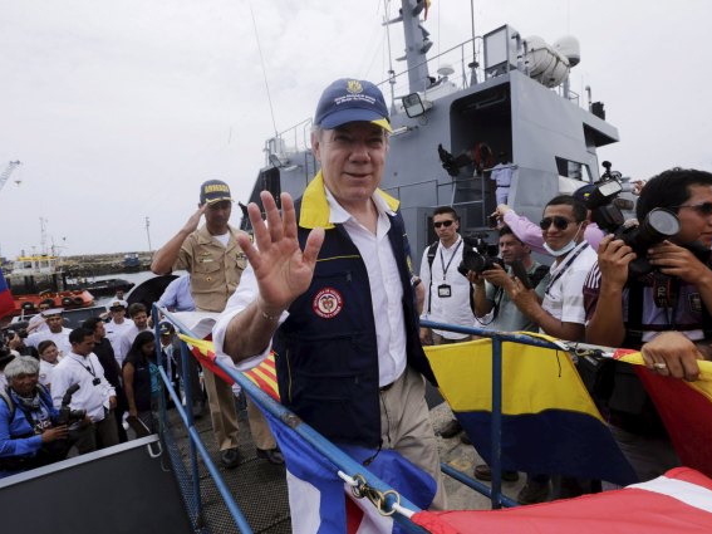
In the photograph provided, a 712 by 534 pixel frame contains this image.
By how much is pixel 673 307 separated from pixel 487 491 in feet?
3.62

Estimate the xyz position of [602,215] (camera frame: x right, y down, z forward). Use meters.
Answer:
(0.96, -0.20, 1.62)

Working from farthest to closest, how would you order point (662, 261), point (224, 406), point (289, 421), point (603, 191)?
point (224, 406) > point (603, 191) > point (662, 261) > point (289, 421)

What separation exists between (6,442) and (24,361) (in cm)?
73

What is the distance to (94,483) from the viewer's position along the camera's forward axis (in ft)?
12.8

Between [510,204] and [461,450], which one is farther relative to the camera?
[510,204]

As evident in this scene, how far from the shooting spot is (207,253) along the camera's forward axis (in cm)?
320

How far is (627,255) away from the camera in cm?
151

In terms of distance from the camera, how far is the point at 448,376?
2.20 meters

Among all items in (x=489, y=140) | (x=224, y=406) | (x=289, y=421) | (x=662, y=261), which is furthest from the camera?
(x=489, y=140)

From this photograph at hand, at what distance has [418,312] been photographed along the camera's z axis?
1.72m

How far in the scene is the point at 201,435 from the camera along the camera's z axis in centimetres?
398

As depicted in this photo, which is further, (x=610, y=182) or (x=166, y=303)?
(x=166, y=303)

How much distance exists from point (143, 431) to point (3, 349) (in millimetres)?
1802

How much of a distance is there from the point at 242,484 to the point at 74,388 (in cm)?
229

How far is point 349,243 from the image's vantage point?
1338 mm

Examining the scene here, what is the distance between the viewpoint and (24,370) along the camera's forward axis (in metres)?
3.98

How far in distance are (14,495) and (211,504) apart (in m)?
2.00

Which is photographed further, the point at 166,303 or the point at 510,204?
the point at 510,204

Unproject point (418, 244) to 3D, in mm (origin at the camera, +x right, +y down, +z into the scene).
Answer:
(1052, -379, 6993)

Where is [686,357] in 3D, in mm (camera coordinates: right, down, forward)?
(907, 248, 1141)

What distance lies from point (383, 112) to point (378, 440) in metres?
1.08

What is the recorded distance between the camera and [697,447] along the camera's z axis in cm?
130
